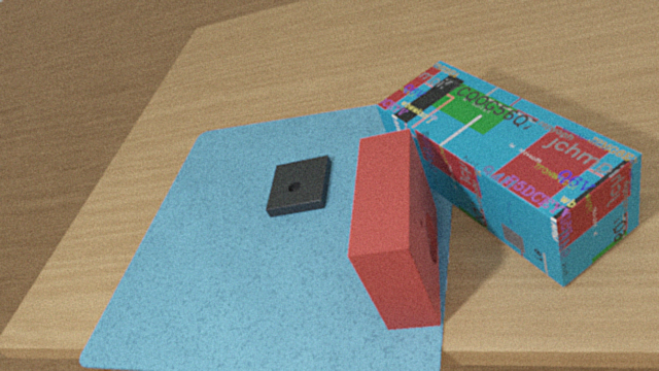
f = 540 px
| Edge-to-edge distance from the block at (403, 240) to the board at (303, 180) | 78 mm |
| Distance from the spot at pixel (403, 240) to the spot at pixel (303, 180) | 241 mm |
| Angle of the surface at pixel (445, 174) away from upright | 0° |
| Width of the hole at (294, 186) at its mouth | 15 mm |
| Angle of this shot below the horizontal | 41° |
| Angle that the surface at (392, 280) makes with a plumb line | 0° |
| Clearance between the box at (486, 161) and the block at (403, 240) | 14 mm |
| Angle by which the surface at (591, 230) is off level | 90° |
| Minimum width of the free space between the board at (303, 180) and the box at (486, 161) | 78 mm |
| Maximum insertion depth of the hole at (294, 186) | 7 mm |
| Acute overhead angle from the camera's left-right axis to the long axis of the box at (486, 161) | 59° |
